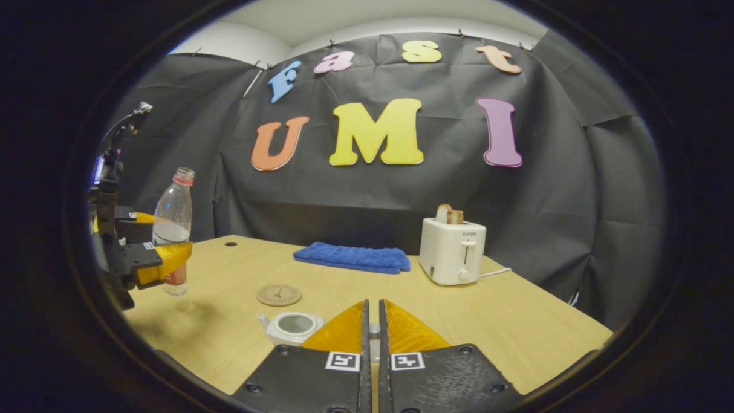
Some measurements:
Work out how far the wooden table at (520, 331) is from the camera's viewpoint.
188 millimetres
Range to point (522, 130)?
534 millimetres
Find a can and give the pixel.
not in this picture
please estimate depth for the white toaster at (451, 251)
424 millimetres
